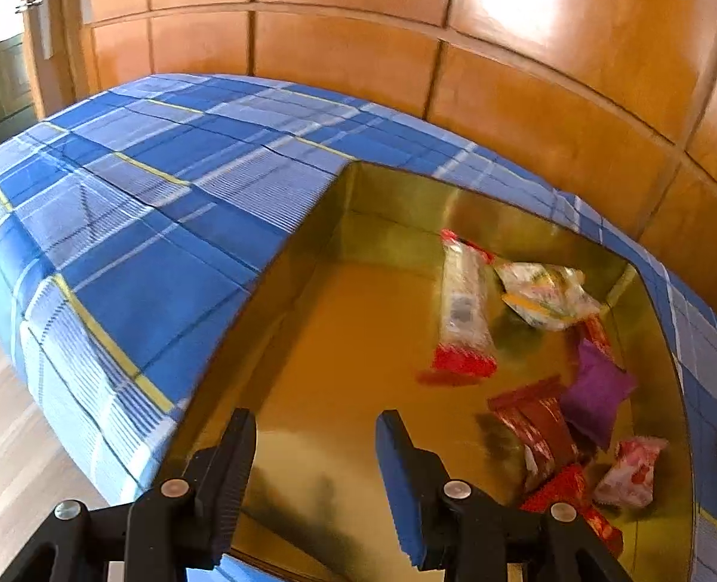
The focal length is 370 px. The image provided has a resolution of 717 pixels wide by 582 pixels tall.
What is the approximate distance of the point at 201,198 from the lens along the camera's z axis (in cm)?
30.8

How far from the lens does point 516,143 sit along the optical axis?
501 millimetres

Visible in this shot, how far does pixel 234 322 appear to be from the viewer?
0.525 feet

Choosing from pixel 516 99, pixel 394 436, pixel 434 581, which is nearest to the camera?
pixel 394 436

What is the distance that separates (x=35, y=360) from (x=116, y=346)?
0.326 ft

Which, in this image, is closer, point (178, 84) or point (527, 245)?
point (527, 245)

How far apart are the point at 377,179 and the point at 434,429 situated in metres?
0.20

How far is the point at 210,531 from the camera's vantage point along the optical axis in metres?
0.06

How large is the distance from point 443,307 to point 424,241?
0.09 meters

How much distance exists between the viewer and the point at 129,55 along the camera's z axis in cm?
76.1

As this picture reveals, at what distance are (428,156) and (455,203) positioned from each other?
0.575ft

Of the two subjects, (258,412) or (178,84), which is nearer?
(258,412)

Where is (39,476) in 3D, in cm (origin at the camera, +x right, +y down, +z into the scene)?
(-68.4, 39.3, 49.1)

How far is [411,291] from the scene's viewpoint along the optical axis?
0.868ft

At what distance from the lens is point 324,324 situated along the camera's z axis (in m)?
0.23

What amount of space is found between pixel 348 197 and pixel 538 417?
0.22 m

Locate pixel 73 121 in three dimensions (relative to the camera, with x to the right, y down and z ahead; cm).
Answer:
(-48.4, -31.8, 44.9)

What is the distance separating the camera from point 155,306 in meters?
0.21

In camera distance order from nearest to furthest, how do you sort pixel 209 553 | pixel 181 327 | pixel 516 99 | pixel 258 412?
pixel 209 553 → pixel 258 412 → pixel 181 327 → pixel 516 99

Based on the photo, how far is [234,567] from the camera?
0.422 ft

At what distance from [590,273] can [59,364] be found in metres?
0.43

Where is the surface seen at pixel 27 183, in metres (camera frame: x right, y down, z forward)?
(-0.409, -0.152, 0.307)
